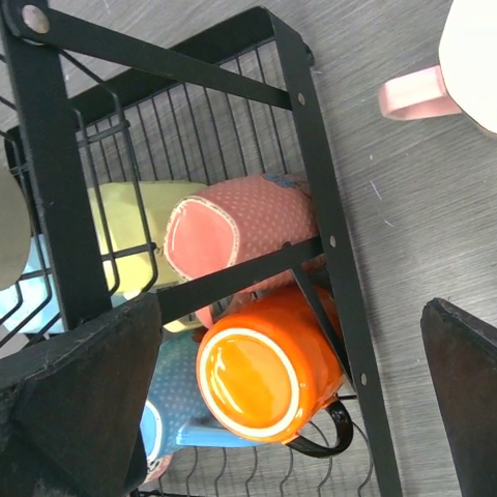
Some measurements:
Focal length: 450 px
From the camera's perspective, if the gripper moves sideways to knock the light blue mug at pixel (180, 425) aside, is the gripper side closest to the light blue mug its left or right?
left

In a horizontally flipped copy of this image, which side of the orange cup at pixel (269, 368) would the light blue mug be on, left or right?
right

